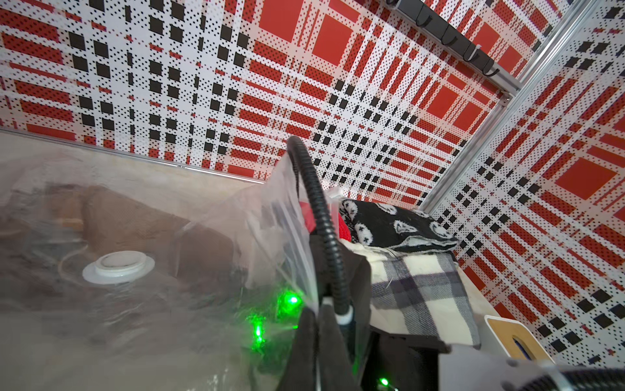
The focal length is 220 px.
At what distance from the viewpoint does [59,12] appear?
0.343m

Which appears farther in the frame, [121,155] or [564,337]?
[564,337]

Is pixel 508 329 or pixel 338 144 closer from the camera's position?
pixel 508 329

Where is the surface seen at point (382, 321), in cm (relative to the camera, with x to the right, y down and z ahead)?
(10.4, 18.2, 33.3)

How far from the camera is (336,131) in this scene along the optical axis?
2.000 ft

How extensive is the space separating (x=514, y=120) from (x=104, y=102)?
3.427 ft

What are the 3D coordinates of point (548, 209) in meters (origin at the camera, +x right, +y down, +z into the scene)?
(0.607, 0.039, 0.566)

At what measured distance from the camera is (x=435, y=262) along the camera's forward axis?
1.465 feet

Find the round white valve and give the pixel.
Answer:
(118, 266)

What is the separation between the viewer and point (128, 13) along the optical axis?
36.5 centimetres

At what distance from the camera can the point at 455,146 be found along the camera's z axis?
74.5 centimetres

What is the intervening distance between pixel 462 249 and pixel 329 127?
23.15 inches

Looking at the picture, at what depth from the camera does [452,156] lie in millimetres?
771

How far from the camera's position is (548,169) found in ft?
1.903

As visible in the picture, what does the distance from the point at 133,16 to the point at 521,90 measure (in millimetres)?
953

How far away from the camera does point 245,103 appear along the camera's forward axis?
1.649ft

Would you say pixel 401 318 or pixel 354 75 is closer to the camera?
pixel 401 318

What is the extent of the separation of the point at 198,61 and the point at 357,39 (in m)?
0.336
